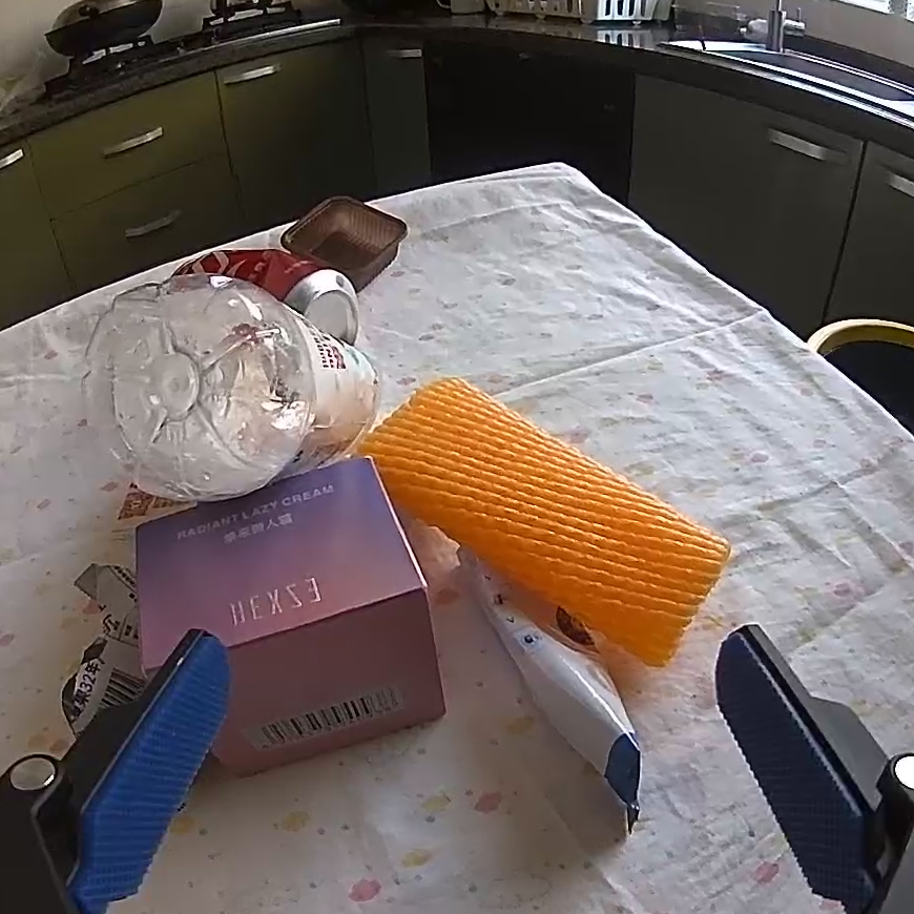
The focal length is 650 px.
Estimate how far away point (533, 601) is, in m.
0.224
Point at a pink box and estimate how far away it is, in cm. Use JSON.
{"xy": [283, 603], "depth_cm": 15.7}
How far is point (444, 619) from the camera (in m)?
0.239
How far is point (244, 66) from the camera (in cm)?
125.8
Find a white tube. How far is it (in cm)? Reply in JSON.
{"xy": [564, 700], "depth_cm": 19.0}
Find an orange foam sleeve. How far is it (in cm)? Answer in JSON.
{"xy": [544, 520], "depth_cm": 22.1}
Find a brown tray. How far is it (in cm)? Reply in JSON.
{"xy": [345, 242], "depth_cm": 41.6}
